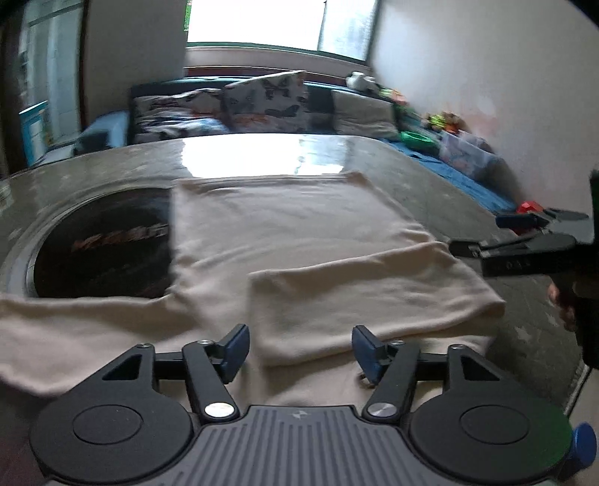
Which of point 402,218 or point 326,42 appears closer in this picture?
point 402,218

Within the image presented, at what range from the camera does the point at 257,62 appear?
2.166 m

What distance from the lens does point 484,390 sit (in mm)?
60

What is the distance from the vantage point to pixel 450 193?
48.4 centimetres

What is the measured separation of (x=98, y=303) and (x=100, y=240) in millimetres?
103

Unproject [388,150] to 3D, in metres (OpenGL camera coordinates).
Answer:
(0.216, 0.284, -0.633)

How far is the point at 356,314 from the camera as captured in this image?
202 mm

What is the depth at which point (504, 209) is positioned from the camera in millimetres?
1398

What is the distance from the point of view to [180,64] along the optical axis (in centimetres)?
148.8

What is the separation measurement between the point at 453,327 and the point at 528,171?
2105 millimetres

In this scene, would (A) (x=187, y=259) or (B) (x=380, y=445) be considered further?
(A) (x=187, y=259)

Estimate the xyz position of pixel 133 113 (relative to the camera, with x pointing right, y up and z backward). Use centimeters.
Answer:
(-111.1, 99.2, -139.6)

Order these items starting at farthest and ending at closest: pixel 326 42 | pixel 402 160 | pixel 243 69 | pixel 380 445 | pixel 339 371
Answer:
pixel 326 42
pixel 243 69
pixel 402 160
pixel 339 371
pixel 380 445

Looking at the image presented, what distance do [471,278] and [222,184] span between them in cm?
31.8

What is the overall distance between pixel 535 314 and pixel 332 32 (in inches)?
130.81

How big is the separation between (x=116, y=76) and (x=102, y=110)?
0.275 m

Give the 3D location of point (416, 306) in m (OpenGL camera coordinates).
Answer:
(0.098, -0.036, -0.222)

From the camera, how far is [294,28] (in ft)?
7.008

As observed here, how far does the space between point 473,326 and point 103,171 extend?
550 millimetres

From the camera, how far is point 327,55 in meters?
2.450

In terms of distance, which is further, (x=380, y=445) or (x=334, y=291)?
(x=334, y=291)

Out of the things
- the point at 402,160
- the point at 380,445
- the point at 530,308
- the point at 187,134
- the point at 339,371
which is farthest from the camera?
the point at 187,134

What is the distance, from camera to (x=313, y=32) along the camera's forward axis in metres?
2.227
